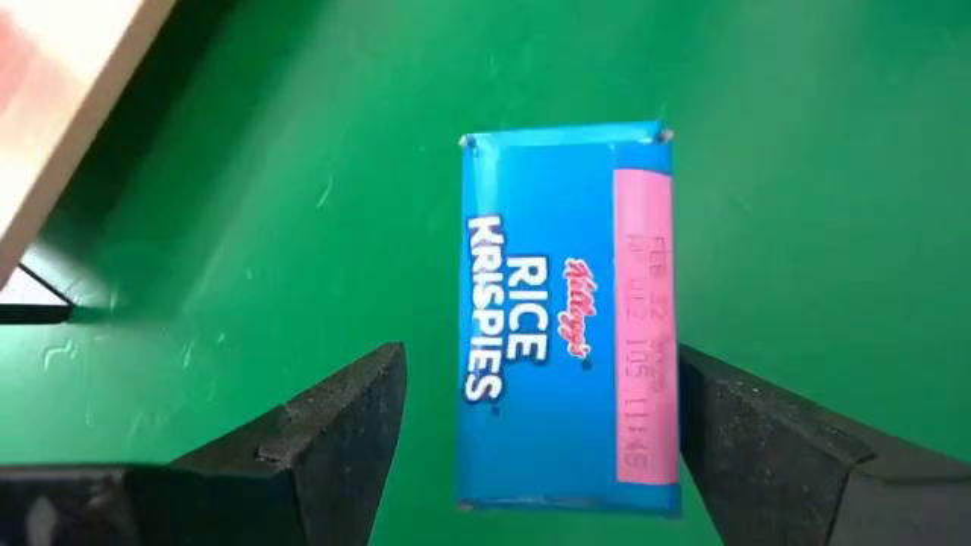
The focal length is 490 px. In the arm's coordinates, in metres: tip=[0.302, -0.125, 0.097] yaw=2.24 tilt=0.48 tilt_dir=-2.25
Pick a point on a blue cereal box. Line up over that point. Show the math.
Blue cereal box: at (568, 346)
Spot straight below the gripper: (535, 363)
Error right in the image ≈ 0.007 m
Error up in the image ≈ 0.004 m
Image right, in the arm's axes = (cos(yaw), sin(yaw)) = (cos(2.24), sin(2.24)) = (-0.620, 0.784)
Image up, in the arm's axes = (-sin(yaw), cos(yaw)) = (-0.784, -0.620)
Move = error right · image right + error up · image up = 0.007 · (-0.620, 0.784) + 0.004 · (-0.784, -0.620) = (-0.007, 0.003) m
New position = tip + move = (0.302, -0.125) + (-0.007, 0.003) = (0.295, -0.122) m
Distance to move = √((-0.007)² + 0.003²) = 0.008 m
Lined up already (within 0.02 m)? 0.008 < 0.02, so yes
